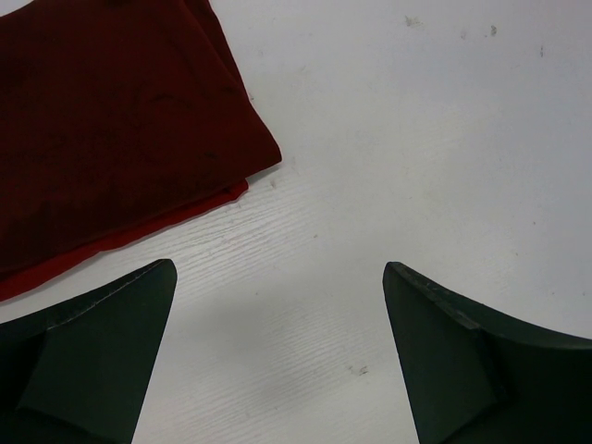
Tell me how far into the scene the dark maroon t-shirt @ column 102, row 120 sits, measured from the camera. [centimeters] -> 28.2 cm
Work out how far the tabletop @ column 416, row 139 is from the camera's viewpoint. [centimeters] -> 36.2 cm
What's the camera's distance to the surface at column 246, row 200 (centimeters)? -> 33.2 cm
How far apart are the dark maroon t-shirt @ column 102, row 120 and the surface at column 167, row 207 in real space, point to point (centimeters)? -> 8.6 cm
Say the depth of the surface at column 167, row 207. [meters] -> 0.285 m
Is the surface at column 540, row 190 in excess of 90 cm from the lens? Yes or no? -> No
